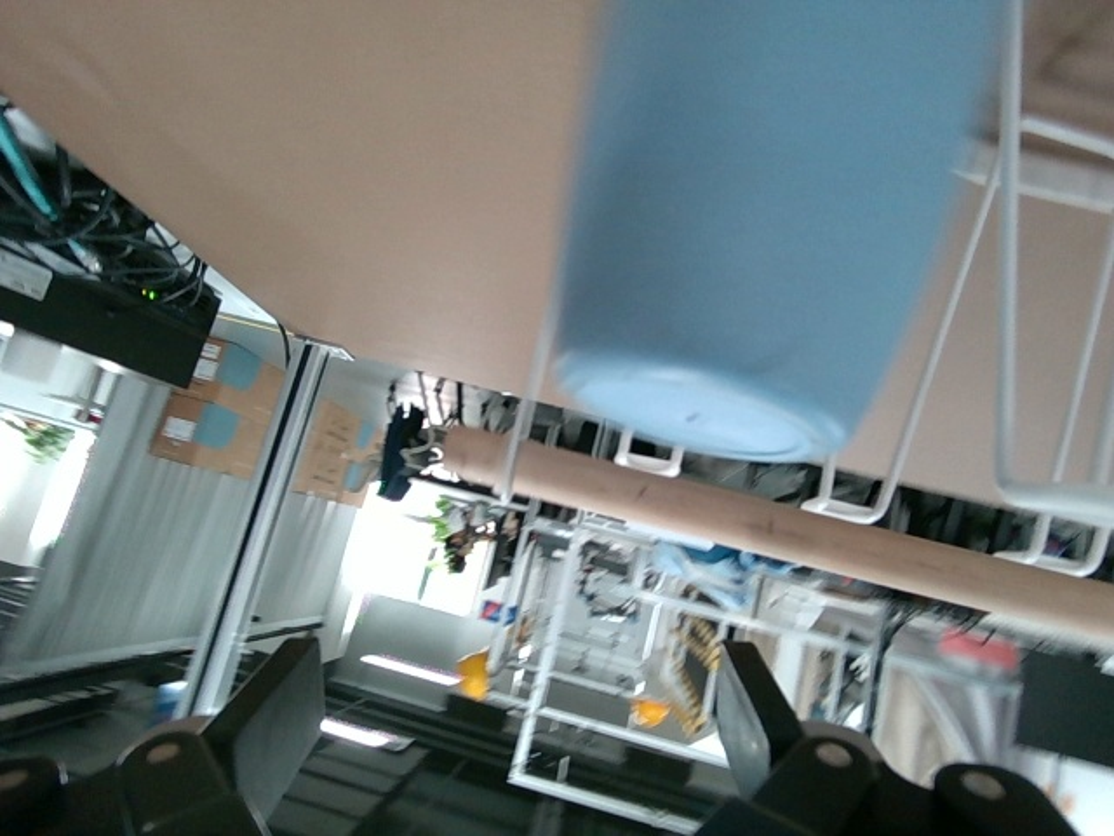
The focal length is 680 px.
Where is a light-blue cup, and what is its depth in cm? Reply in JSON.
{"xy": [766, 209], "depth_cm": 9.5}
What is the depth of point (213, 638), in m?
0.82
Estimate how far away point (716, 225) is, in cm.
9.6
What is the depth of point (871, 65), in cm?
9.7
